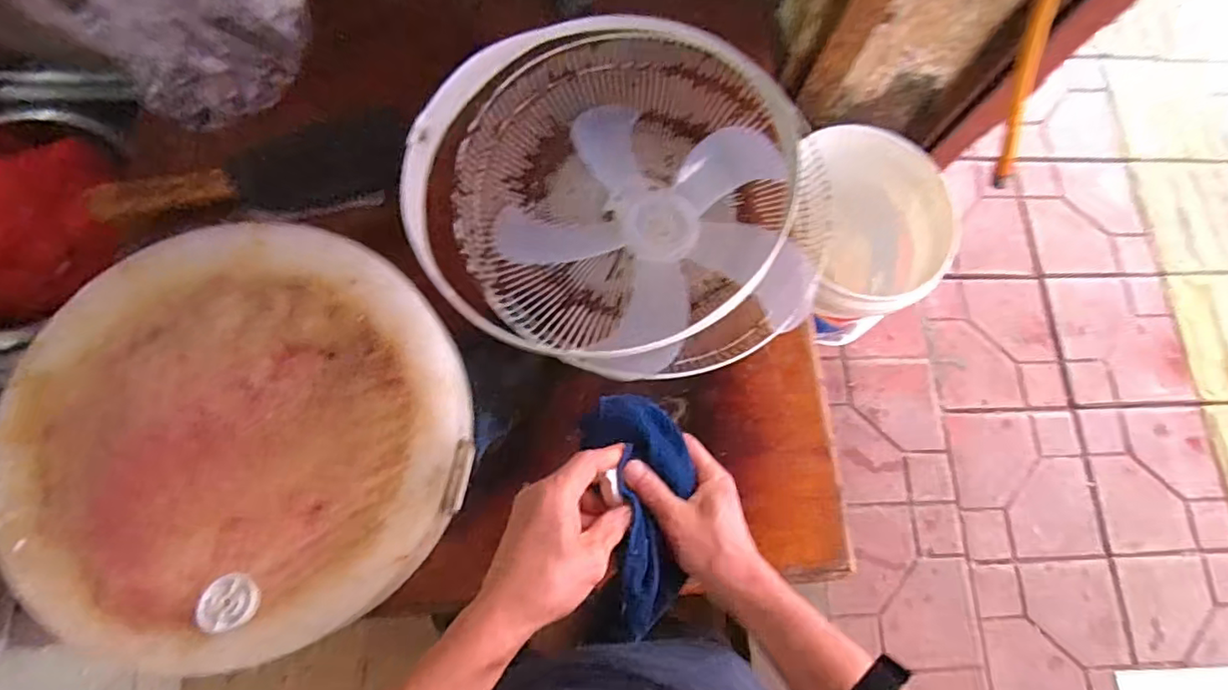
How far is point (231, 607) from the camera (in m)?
0.506
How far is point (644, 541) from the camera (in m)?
0.457
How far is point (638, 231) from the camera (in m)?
0.685
